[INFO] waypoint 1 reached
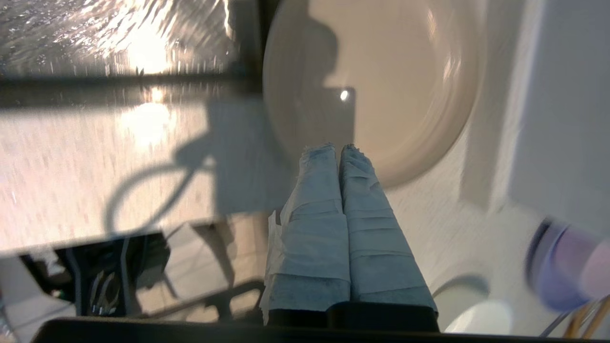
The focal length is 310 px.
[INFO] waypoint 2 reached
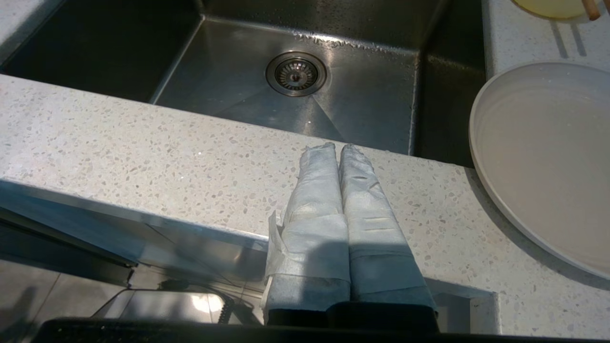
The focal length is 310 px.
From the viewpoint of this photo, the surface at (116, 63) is 46.4cm away.
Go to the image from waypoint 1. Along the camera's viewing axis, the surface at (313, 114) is 26.0cm out.
